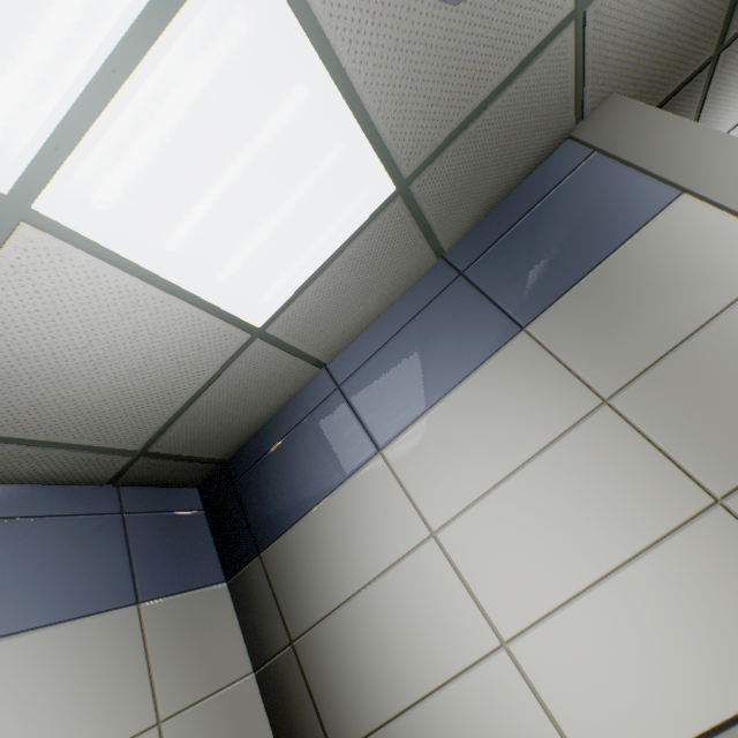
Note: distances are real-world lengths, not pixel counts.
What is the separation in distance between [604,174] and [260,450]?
8.39 feet

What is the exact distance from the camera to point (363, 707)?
172 cm

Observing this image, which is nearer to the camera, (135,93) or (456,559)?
(135,93)

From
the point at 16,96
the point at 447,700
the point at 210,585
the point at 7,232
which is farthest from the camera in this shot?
the point at 210,585

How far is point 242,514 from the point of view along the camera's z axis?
2.38 m

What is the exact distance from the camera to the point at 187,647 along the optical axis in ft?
6.12

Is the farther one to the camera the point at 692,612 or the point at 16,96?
the point at 692,612

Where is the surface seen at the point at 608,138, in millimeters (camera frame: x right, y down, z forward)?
(1253, -1205, 1933)

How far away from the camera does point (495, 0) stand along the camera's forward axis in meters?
1.35

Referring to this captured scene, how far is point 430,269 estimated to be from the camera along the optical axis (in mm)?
2250

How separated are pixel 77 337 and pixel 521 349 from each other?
1949 mm

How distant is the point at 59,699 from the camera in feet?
4.59

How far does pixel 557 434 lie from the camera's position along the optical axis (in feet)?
5.49

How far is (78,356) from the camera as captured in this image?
150 centimetres

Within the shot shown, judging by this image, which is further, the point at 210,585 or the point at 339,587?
the point at 210,585

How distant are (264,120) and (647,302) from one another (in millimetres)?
1739

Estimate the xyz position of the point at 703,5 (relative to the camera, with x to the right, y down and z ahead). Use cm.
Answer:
(171, -186, 189)

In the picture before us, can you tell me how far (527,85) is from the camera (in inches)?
66.4

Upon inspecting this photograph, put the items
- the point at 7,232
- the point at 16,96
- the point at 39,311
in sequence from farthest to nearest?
the point at 39,311 → the point at 7,232 → the point at 16,96

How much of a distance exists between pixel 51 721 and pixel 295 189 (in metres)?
2.18

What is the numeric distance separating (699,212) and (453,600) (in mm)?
2071

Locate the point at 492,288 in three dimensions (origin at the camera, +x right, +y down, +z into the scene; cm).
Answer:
(68, -44, 202)

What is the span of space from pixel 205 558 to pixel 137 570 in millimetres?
426
